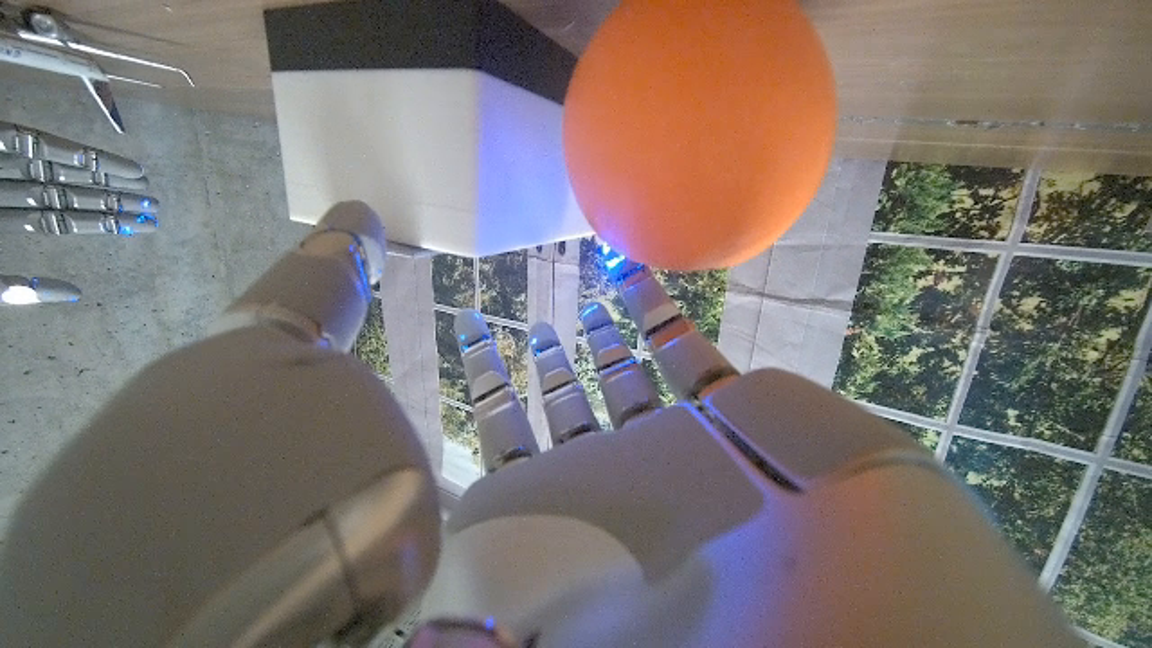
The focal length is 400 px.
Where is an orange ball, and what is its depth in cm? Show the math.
Location: (702, 90)
Opposite edges: (564, 135), (834, 135)
Apparent size = 834 - 564 = 270 px
True size ~ 6.8 cm
Depth = focal length * true size / apparent size = 400 * 6.8 / 270 = 10.1 cm
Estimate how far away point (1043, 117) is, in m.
0.214
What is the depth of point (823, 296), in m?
0.520
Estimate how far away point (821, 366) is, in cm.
53.8
